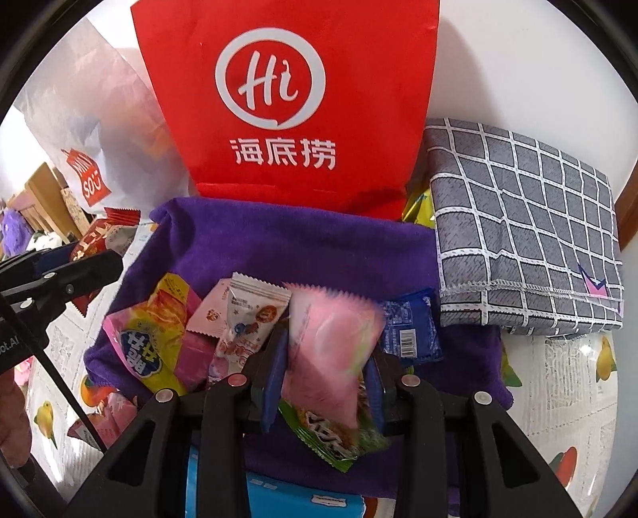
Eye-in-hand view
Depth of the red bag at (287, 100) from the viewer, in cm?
about 14.2cm
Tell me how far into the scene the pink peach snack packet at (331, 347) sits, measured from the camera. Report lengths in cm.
about 10.3cm
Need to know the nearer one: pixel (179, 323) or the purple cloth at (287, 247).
pixel (179, 323)
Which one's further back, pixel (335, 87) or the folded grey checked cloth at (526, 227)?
the folded grey checked cloth at (526, 227)
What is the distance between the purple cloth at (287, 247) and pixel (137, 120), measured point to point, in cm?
about 22.7cm
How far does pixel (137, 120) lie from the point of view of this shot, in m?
about 0.169m
